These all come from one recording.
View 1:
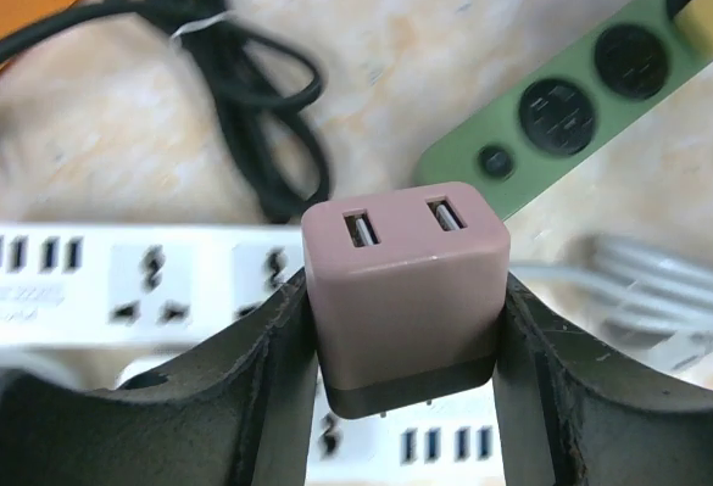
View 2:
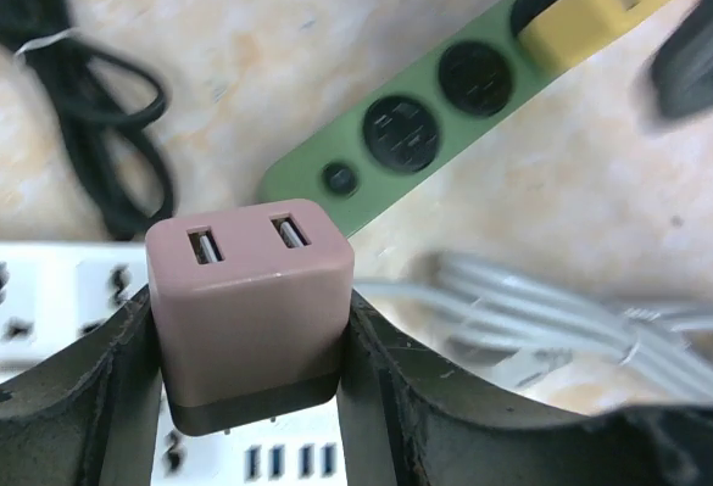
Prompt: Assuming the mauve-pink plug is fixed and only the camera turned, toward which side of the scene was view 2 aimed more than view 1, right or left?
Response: Right.

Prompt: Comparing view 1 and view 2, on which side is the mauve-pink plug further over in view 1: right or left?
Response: Right.

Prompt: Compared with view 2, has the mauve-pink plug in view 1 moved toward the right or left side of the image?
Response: Right.

